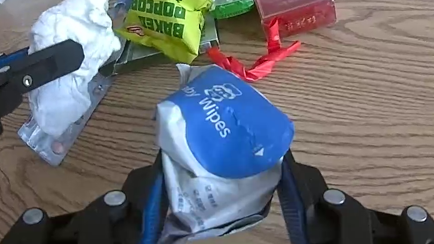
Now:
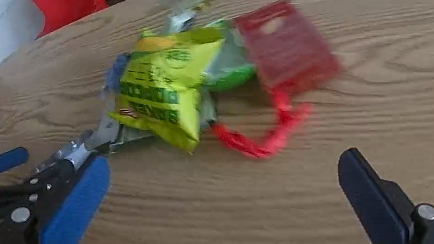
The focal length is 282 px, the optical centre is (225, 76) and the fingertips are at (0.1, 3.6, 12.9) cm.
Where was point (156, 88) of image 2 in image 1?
[166, 2]
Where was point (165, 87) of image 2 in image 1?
[174, 2]
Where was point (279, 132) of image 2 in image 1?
[267, 60]
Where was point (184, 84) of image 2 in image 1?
[191, 5]
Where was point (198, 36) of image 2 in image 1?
out of view
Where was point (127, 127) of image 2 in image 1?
[133, 45]
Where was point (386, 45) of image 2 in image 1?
[383, 10]
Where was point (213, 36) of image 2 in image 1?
out of view
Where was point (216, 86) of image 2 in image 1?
[220, 13]
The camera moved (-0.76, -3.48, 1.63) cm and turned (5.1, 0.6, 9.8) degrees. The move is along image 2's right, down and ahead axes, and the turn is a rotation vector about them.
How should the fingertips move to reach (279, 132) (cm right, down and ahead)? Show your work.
In image 1: (267, 60)
Lens distortion: small
With the camera's turn undone = (267, 60) rotated by (-5.1, -0.6, -9.8) degrees = (263, 78)
Shift in y = 78 − 132 = -54 px
Pixels from centre = 78 − 76 = 2 px
Depth = (focal length × move down − pixels from centre × move ahead) / shift = (282 × (-3.48) − 2 × 1.63) / (-54) = (-981.36 − 3.26) / (-54) = -984.62 / (-54) = 18.2 cm
Right of the camera = (x − centre x) × depth / focal length = (279 − 225) × 18.2 / 282 = 3.5 cm
Down from the camera = (y − centre y) × depth / focal length = (132 − 76) × 18.2 / 282 = 3.6 cm
Offset = (right, down, depth) − fingertips = (3.5, 3.6, 18.2) − (0.1, 3.6, 12.9) = (3.4, 0.0, 5.3) cm
Between the fingers? no
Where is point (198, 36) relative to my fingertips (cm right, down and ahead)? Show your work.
In image 1: out of view, so can't triangulate
Depth ≈ 19.9 cm
Right of the camera = (x − centre x) × depth / focal length = (198 − 225) × 19.9 / 282 = -1.9 cm
Down from the camera = (y − centre y) × depth / focal length = (36 − 76) × 19.9 / 282 = -2.8 cm
Offset = (right, down, depth) − fingertips = (-1.9, -2.8, 19.9) − (0.1, 3.6, 12.9) = (-2.0, -6.4, 7.0) cm
Between the fingers? no
